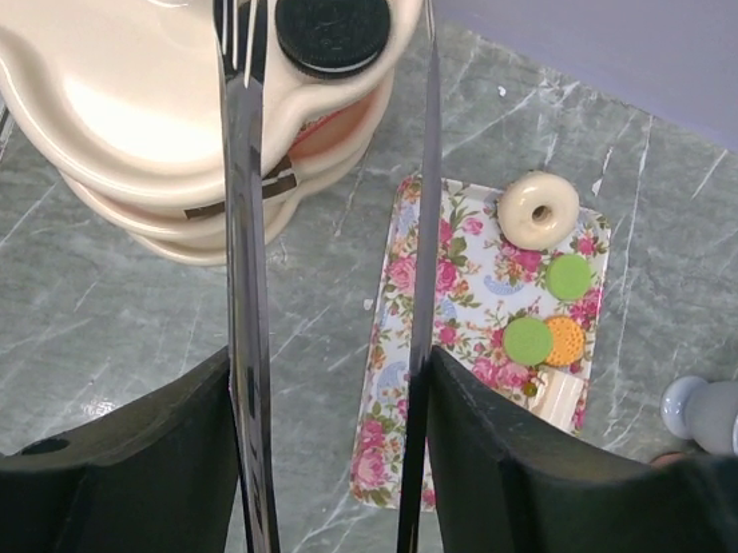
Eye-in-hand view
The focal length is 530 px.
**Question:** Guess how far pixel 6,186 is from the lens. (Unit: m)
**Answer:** 0.416 m

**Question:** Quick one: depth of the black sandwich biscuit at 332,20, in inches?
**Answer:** 8.5 in

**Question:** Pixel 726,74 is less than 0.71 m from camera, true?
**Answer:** yep

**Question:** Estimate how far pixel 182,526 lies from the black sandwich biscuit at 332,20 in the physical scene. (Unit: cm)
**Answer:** 19.5 cm

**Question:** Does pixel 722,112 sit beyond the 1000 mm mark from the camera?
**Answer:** nope

